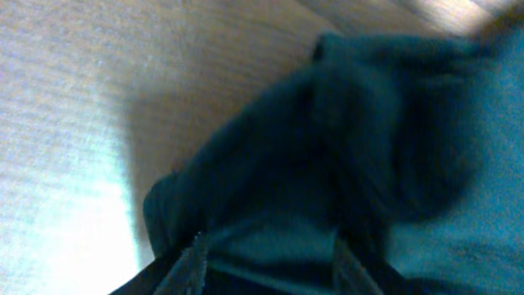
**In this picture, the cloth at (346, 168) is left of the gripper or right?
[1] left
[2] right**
[2] right

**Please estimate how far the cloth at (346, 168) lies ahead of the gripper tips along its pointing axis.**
18 mm.

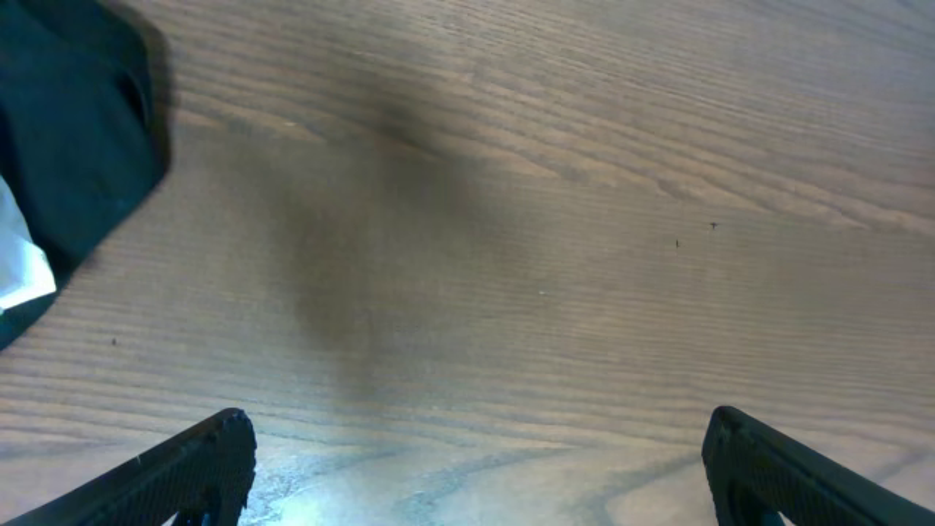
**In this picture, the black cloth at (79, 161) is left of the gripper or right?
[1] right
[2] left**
[2] left

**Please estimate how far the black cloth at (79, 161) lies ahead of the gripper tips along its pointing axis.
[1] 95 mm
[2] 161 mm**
[2] 161 mm

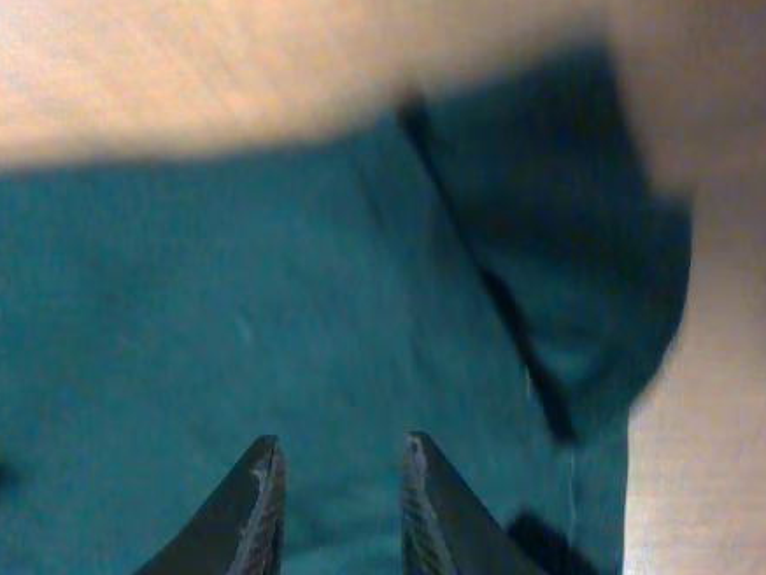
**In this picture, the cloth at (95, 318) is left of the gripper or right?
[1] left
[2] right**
[1] left

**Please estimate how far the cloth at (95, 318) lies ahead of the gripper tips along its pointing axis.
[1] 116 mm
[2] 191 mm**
[1] 116 mm

